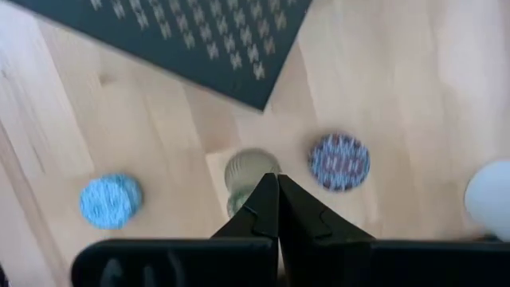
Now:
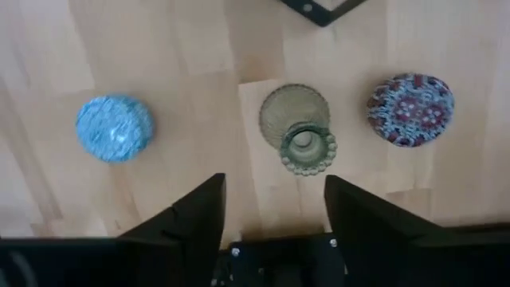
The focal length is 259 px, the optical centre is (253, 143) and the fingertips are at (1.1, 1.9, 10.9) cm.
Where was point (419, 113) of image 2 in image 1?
[342, 165]
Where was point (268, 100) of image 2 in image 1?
[230, 165]
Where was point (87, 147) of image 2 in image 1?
[89, 220]
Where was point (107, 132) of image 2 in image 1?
[103, 206]
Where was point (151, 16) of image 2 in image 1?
[133, 111]
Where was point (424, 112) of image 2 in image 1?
[346, 164]
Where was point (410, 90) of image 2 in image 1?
[331, 148]
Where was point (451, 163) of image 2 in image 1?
[391, 198]
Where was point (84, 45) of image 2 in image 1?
[85, 139]
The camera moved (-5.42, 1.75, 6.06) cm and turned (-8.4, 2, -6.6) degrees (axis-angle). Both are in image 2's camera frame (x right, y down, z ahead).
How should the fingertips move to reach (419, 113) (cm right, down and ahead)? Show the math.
Match in image 1: (342, 165)
Lens distortion: small
Without the rotation = (342, 165) rotated by (8.4, -2, 6.6) degrees = (331, 136)
Shift in x = 331 - 419 = -88 px
Pixels from centre = 331 - 253 = 78 px
Depth = (focal length · move right - pixels from centre · move ahead) / shift = (259 · (-5.42) - 78 · 6.06) / (-88) = (-1403.78 - 472.68) / (-88) = -1876.46 / (-88) = 21.3 cm
Right of the camera = (x - centre x) · depth / focal length = (419 - 253) · 21.3 / 259 = 13.7 cm
Down from the camera = (y - centre y) · depth / focal length = (113 - 143) · 21.3 / 259 = -2.5 cm
Offset = (right, down, depth) - fingertips = (13.7, -2.5, 21.3) - (1.1, 1.9, 10.9) = (12.6, -4.4, 10.4) cm
Between the fingers? no
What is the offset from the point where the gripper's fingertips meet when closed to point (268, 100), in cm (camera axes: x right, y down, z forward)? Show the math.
Match in image 1: (230, 165)
Lens distortion: small
Without the rotation = (230, 165) rotated by (8.4, -2, 6.6) degrees = (221, 124)
Shift in x = 221 - 268 = -47 px
Pixels from centre = 221 - 253 = -32 px
Depth = (focal length · move right - pixels from centre · move ahead) / shift = (259 · (-5.42) - (-32) · 6.06) / (-47) = (-1403.78 - (-193.92)) / (-47) = -1209.86 / (-47) = 25.7 cm
Right of the camera = (x - centre x) · depth / focal length = (268 - 253) · 25.7 / 259 = 1.5 cm
Down from the camera = (y - centre y) · depth / focal length = (100 - 143) · 25.7 / 259 = -4.3 cm
Offset = (right, down, depth) - fingertips = (1.5, -4.3, 25.7) - (1.1, 1.9, 10.9) = (0.4, -6.2, 14.8) cm
Between the fingers? no
